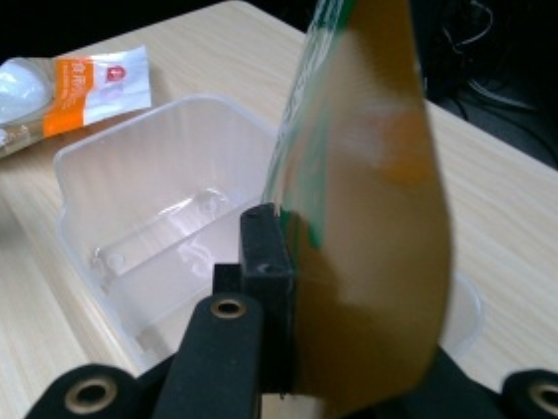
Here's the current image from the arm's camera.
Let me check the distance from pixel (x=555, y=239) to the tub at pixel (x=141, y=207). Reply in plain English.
They're about 32.8 cm apart.
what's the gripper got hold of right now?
it's holding a brownish packet with some green on it.
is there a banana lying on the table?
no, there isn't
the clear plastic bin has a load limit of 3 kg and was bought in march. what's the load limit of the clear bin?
the clear bin's load limit is 3 kg.
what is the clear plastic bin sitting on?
the bin is sitting on a light wood-look table.
